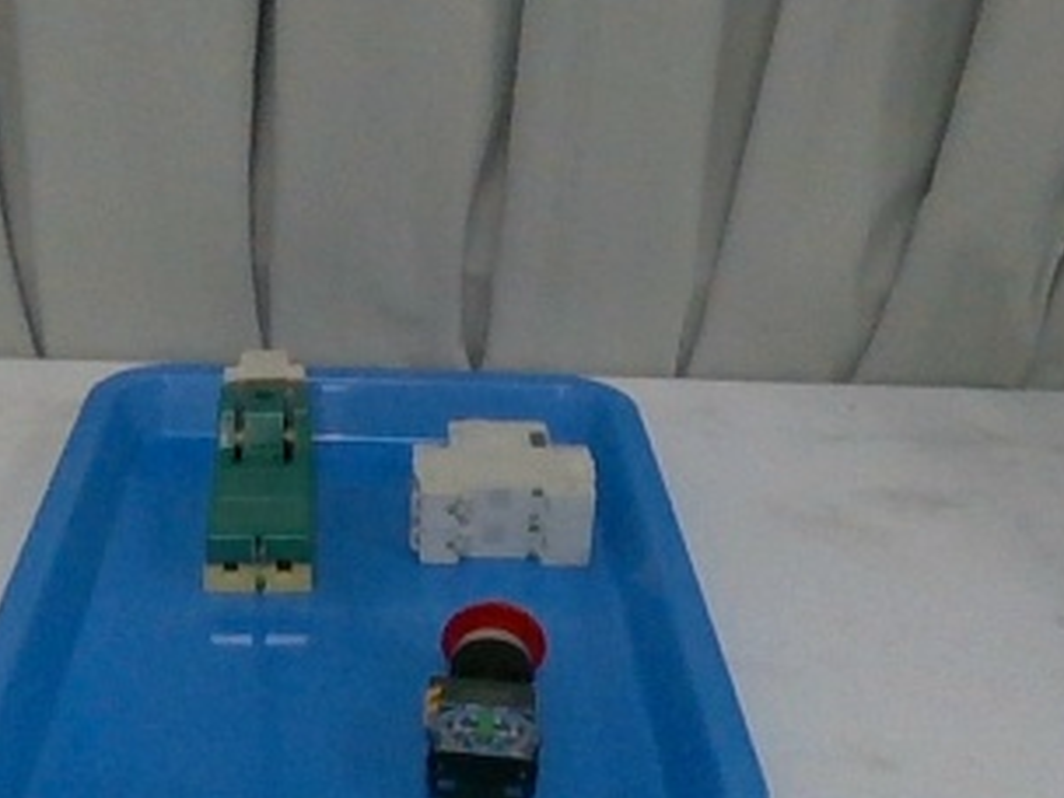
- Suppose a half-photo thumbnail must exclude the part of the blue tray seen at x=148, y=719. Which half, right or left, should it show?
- right
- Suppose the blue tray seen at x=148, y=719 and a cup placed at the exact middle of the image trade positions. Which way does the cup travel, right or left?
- left
